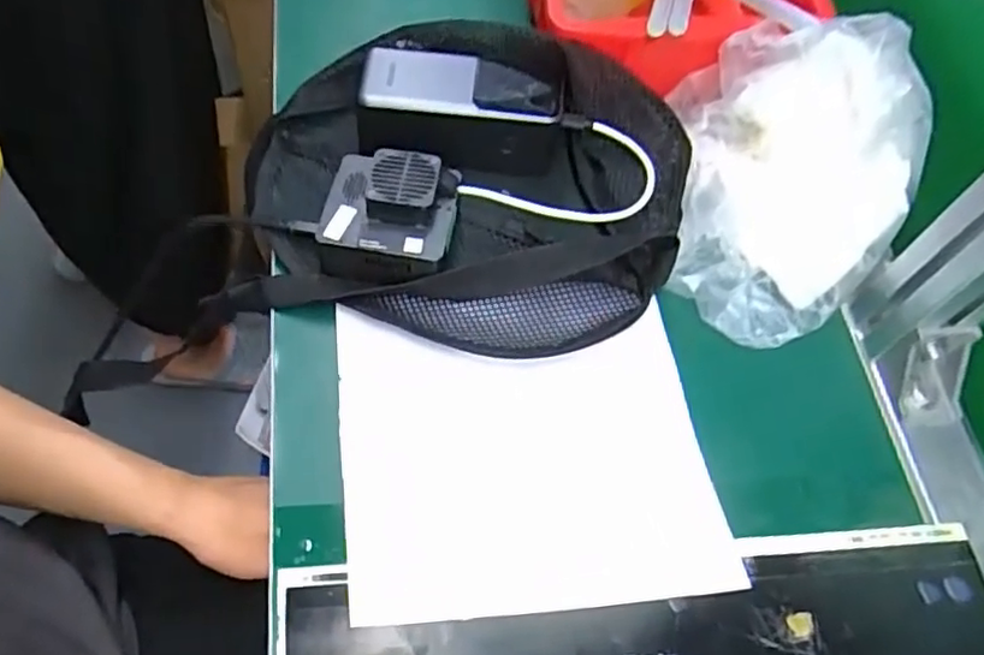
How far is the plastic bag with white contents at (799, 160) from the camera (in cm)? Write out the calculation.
Opposite edges: (772, 23), (772, 349)
Physical span: about 19.7 cm
Apparent span = 349 - 23 = 326 px
Focal length: about 730 px
Depth = focal length * physical span / apparent span = 730 * 19.7 / 326 = 44.1 cm
